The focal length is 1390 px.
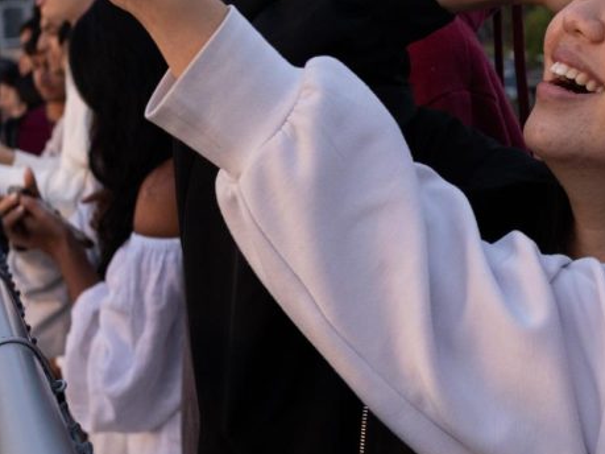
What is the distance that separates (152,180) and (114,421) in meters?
0.51

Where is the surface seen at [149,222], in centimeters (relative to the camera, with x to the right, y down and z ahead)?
(-32, -1, 303)

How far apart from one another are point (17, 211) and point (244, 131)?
6.86 feet

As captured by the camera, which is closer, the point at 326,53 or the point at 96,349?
the point at 326,53

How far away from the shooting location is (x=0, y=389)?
1230 millimetres

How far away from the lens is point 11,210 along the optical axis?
3331 millimetres

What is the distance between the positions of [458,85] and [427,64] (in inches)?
2.4

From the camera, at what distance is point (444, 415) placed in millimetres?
1304

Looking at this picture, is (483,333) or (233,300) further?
(233,300)

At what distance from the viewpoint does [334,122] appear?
4.38 ft

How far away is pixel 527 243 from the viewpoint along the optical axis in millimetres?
1432

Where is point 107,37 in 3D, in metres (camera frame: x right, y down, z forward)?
(-0.42, -0.41, 3.10)

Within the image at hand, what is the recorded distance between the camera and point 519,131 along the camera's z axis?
245cm

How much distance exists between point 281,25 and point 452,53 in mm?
551

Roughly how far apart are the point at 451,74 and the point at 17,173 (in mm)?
2059

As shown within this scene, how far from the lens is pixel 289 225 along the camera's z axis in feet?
4.34

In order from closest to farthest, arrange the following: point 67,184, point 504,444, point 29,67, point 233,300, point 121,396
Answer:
point 504,444 < point 233,300 < point 121,396 < point 67,184 < point 29,67

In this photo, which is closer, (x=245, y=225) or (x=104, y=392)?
(x=245, y=225)

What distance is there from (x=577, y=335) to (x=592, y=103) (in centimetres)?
49

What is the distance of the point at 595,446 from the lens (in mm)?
1298

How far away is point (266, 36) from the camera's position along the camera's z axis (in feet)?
5.67

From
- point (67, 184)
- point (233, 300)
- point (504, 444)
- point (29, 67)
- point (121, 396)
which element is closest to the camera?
point (504, 444)

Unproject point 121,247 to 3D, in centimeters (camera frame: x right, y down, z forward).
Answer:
(-38, 4, 308)
